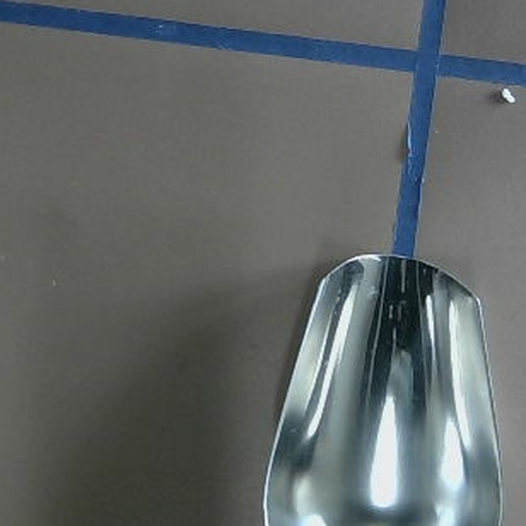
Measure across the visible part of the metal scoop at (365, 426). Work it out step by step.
Real span: about 9.4 cm
Edge pixels: (279, 426), (494, 426)
Apparent span = 494 - 279 = 215 px
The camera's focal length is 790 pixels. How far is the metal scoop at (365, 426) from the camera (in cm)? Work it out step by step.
Depth = focal length * real span / apparent span = 790 * 9.4 / 215 = 34.5 cm
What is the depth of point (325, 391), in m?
0.340
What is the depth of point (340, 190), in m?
0.364
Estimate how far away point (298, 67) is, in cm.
36.5
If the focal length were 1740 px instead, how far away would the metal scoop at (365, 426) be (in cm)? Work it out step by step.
Depth = focal length * real span / apparent span = 1740 * 9.4 / 215 = 76.1 cm
